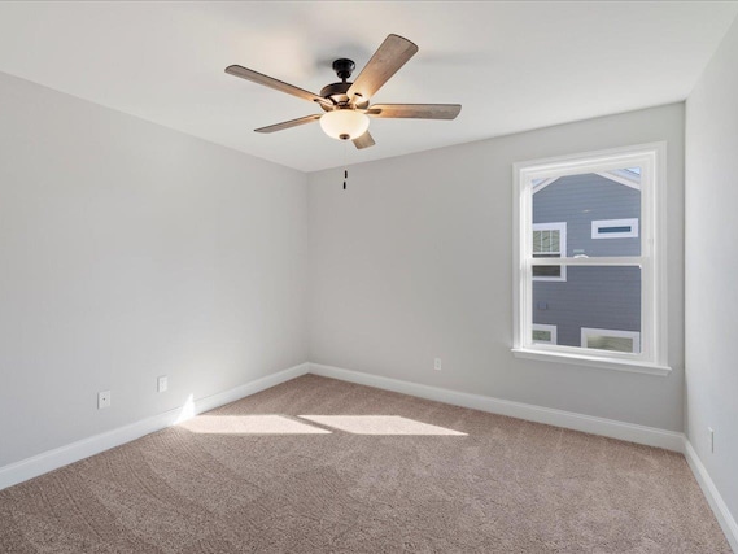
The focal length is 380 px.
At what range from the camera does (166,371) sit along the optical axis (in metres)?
3.11

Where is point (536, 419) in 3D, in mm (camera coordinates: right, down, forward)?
(1427, 1220, 3253)

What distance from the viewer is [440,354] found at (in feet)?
12.3

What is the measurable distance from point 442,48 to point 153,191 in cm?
241

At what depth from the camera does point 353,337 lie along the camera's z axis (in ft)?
14.2

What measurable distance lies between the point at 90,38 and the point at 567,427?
4095mm

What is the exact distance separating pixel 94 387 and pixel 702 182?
422 cm

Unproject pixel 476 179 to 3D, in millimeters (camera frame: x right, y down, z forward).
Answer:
(994, -904, 3513)

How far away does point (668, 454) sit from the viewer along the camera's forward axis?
2.70 m

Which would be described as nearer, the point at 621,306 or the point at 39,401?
the point at 39,401

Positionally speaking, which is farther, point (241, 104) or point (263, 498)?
point (241, 104)

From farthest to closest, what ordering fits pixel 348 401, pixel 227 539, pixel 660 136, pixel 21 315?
pixel 348 401 > pixel 660 136 > pixel 21 315 > pixel 227 539

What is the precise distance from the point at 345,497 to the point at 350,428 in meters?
0.93

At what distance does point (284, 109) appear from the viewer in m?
2.72

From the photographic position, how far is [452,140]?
3.49 m

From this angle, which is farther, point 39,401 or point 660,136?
point 660,136

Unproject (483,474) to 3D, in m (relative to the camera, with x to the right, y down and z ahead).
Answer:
(0.74, 1.28, 2.47)

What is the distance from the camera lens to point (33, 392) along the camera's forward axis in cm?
232

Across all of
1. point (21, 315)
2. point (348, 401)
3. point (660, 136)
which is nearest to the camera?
point (21, 315)

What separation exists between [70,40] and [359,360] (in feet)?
11.6

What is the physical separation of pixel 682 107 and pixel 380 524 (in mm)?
3376

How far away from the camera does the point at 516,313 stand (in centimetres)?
334

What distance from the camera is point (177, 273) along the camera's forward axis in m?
3.17
